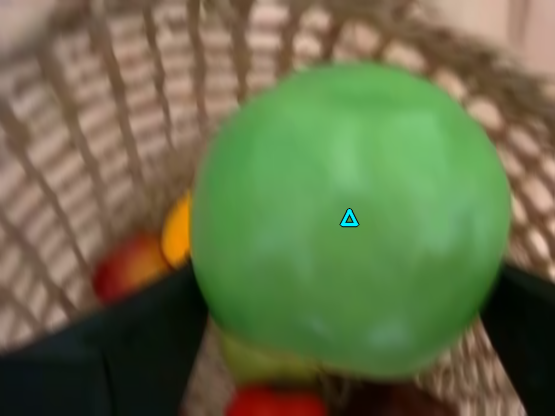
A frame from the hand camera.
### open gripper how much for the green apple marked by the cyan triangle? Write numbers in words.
seven centimetres

